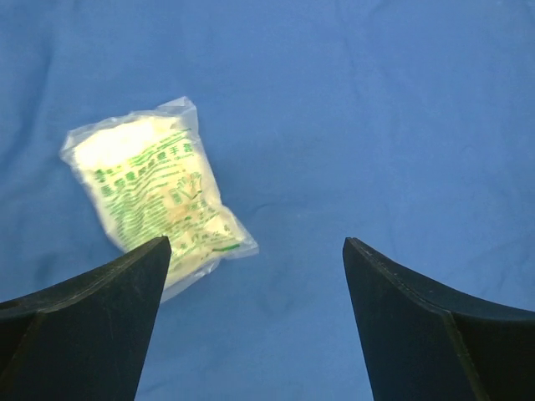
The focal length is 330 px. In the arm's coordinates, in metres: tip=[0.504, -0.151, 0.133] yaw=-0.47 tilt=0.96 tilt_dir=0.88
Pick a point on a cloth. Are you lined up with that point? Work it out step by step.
Cloth: pixel (370, 120)
Spot straight below the gripper: (226, 238)
Offset right in the image ~ 0.130 m
Offset up in the image ~ 0.099 m
Image right, in the arm's axes = (cos(yaw), sin(yaw)) = (cos(-0.47), sin(-0.47)) = (0.892, -0.453)
Image up, in the arm's axes = (-sin(yaw), cos(yaw)) = (0.453, 0.892)
Move = offset right * image right + offset up * image up = 0.130 * (0.892, -0.453) + 0.099 * (0.453, 0.892) = (0.161, 0.029) m
New position = tip + move = (0.504, -0.151) + (0.161, 0.029) = (0.665, -0.122) m
Length of the move = sqrt(0.161**2 + 0.029**2) = 0.164 m
Lined up (within 0.02 m)? 0.164 >= 0.02, so no
